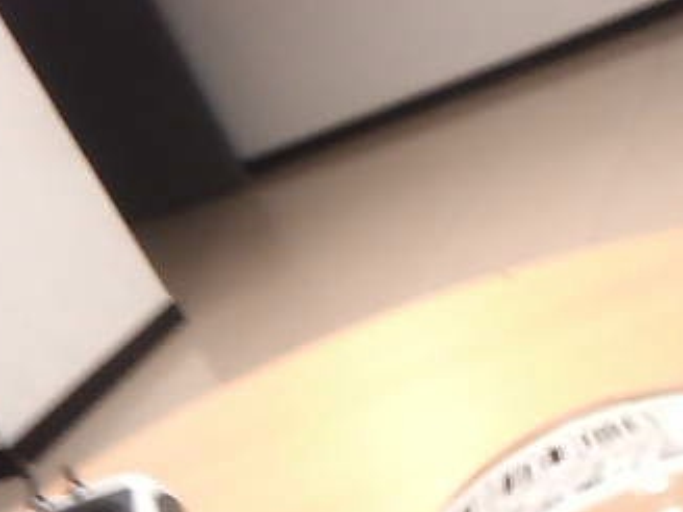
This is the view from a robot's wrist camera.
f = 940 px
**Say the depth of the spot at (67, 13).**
16.4 ft

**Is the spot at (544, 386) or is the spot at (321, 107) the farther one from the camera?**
the spot at (321, 107)

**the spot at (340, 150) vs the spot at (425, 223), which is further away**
the spot at (340, 150)

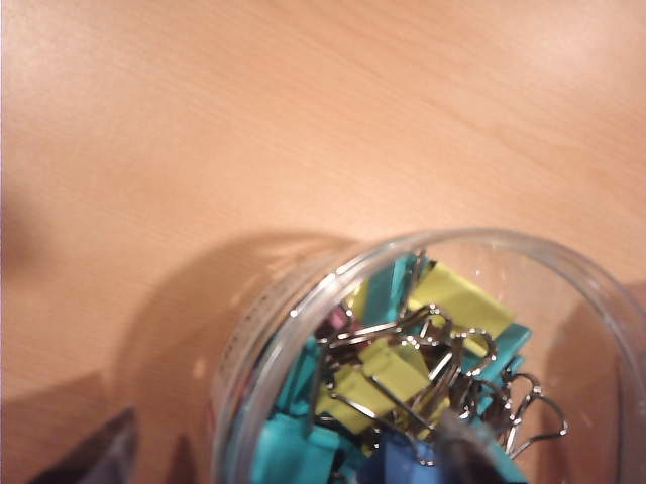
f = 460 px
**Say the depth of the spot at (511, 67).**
0.6 ft

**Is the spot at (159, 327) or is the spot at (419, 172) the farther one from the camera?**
the spot at (419, 172)

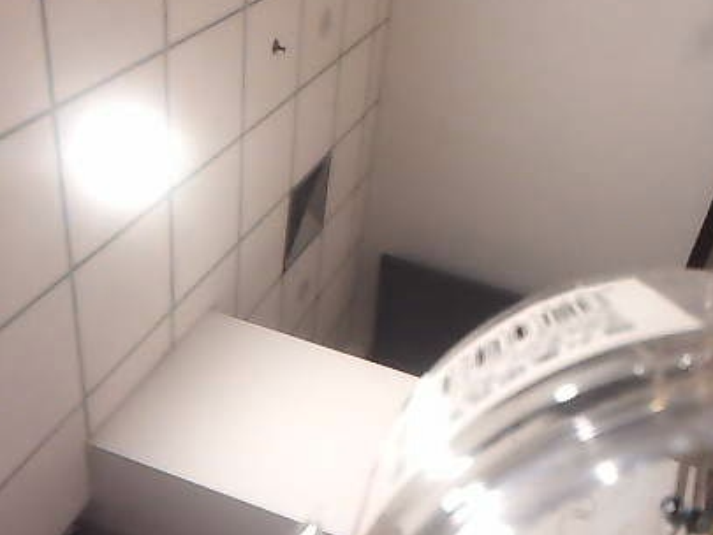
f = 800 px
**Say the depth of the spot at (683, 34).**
9.4 ft

